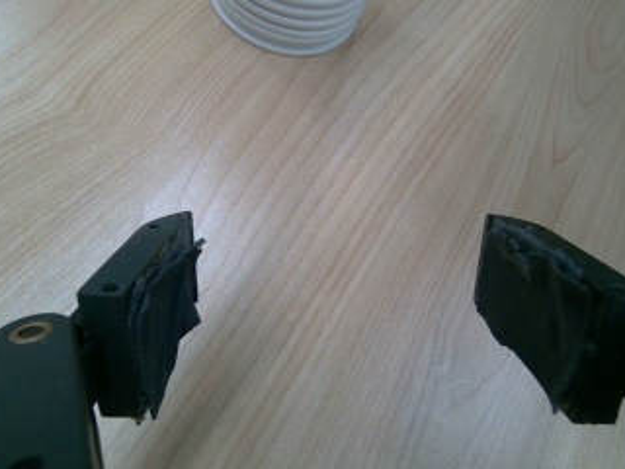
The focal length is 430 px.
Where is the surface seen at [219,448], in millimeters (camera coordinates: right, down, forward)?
(-28, 65, 127)

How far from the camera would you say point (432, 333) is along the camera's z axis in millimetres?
158

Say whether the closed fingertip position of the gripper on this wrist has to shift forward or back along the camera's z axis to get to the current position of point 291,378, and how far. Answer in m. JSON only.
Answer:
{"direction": "forward", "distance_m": 0.026}

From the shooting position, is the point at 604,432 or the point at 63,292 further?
the point at 604,432

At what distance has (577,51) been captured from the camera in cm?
24.2

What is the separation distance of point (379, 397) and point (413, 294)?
0.132ft

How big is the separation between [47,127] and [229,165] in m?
0.067

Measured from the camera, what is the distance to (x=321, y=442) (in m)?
0.135

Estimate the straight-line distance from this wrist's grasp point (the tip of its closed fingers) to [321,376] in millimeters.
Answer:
49

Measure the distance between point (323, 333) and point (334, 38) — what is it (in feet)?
0.425

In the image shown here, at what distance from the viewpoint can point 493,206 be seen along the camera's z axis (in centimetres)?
18.7

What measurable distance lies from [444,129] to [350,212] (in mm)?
66

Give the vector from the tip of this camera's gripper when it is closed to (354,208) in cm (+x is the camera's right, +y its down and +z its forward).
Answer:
(1.2, -1.8, 5.6)

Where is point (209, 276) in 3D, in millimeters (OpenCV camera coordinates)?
(-36, 15, 146)

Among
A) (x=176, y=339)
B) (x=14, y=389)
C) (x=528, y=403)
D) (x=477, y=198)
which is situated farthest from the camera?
(x=477, y=198)

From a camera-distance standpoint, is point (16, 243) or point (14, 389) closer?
point (14, 389)

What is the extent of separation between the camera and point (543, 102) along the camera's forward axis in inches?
8.63

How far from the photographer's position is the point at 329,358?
145 millimetres

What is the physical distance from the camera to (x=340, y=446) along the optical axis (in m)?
0.136

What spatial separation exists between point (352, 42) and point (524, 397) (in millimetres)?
169

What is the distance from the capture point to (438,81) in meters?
0.207

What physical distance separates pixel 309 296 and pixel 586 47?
222 mm

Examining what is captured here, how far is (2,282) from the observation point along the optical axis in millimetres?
129

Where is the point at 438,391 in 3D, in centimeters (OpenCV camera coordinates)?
(4.4, 5.5, 15.1)

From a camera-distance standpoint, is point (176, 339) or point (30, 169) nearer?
point (176, 339)

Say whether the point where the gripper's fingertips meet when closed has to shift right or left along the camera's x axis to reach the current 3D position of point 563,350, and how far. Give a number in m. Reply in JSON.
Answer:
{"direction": "right", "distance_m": 0.036}

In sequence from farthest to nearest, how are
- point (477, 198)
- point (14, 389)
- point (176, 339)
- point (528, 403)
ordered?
1. point (477, 198)
2. point (528, 403)
3. point (176, 339)
4. point (14, 389)
